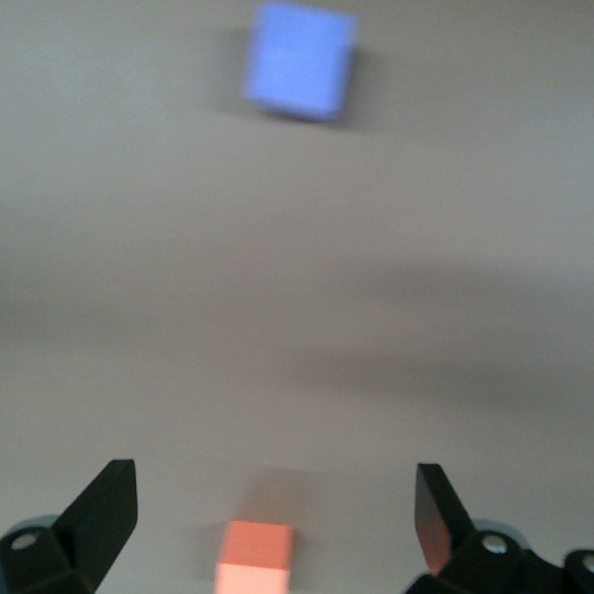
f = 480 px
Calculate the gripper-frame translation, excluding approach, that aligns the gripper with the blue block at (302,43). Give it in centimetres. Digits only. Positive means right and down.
(0.6, -21.0)
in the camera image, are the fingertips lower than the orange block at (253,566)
no
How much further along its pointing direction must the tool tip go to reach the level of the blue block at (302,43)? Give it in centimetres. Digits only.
17.8
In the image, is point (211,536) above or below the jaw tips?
below
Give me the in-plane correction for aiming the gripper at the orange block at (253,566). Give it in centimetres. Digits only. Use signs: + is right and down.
(-4.1, 21.4)
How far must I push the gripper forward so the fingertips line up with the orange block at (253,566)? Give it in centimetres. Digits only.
24.8
